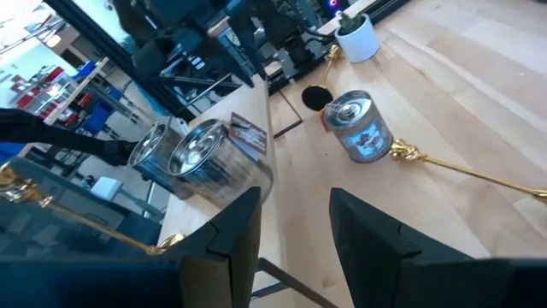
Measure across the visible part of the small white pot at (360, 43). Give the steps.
Real size ≈ 7.0 cm
Edge pixels: (343, 49), (373, 32)
Apparent size = √((373 - 343)² + (49 - 32)²) = 34 px
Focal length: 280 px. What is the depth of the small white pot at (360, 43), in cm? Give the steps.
Depth = focal length · real size / apparent size = 280 · 7.0 / 34 = 57.6 cm
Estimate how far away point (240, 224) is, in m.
0.073
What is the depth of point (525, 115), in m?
0.344
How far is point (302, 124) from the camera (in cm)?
60.8
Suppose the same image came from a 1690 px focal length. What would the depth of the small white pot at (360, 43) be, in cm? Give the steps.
Depth = focal length · real size / apparent size = 1690 · 7.0 / 34 = 347.9 cm
